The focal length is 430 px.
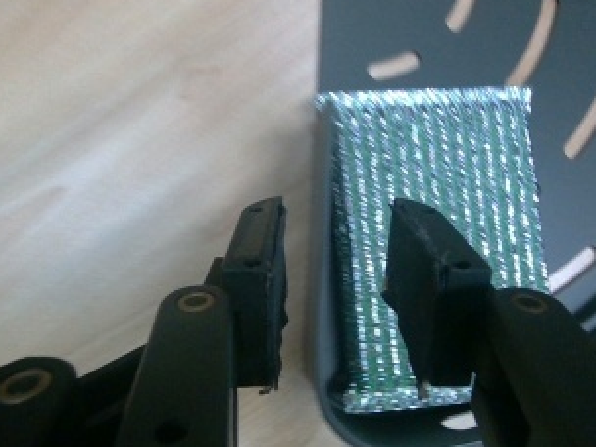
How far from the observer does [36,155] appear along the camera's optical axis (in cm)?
18.0

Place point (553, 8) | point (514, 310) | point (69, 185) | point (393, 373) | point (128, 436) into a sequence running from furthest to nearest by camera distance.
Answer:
point (553, 8)
point (69, 185)
point (393, 373)
point (514, 310)
point (128, 436)

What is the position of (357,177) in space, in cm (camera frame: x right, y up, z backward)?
(2.3, 1.8, -16.3)

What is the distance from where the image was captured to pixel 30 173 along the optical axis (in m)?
0.179

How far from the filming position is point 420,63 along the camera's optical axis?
0.643 feet

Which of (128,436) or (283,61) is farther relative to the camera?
(283,61)

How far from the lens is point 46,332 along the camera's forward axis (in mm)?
173

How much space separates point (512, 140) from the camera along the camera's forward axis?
0.168m

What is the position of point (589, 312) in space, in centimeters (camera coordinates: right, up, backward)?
(13.0, -4.0, -18.8)

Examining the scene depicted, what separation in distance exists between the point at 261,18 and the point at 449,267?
0.162 m

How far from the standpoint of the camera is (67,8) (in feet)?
0.613

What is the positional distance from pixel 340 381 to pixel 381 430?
0.024 metres

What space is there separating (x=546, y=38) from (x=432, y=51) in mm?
58

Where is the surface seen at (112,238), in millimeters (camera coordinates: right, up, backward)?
(-78, -6, -179)

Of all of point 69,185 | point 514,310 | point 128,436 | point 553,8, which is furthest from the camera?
point 553,8

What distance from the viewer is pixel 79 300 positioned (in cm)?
17.5

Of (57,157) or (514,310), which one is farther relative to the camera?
(57,157)

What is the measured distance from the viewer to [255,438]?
175mm

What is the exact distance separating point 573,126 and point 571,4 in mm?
61

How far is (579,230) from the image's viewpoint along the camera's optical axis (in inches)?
7.60

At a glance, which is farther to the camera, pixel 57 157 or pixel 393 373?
pixel 57 157

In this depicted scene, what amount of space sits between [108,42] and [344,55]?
10.5 cm

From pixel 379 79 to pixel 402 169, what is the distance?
5.4cm
